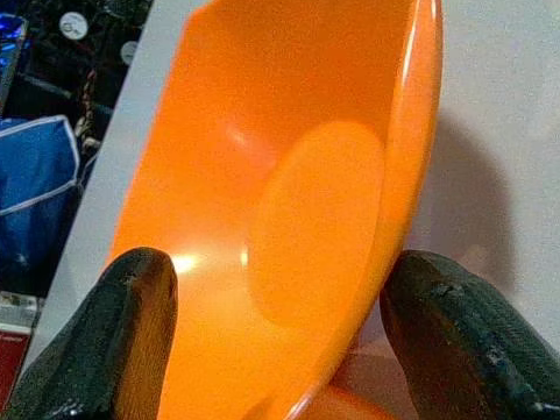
[INFO] the surface at (321, 119) z-depth: 19.7 centimetres
[INFO] measured depth of the surface at (317, 383): 8.4 centimetres
[INFO] closest between the surface at (293, 121) and the surface at (532, 83): the surface at (532, 83)
[INFO] depth of the surface at (253, 144): 22.3 centimetres
[INFO] estimated depth of the surface at (424, 18): 9.4 centimetres
[INFO] measured depth of the surface at (167, 319): 9.5 centimetres
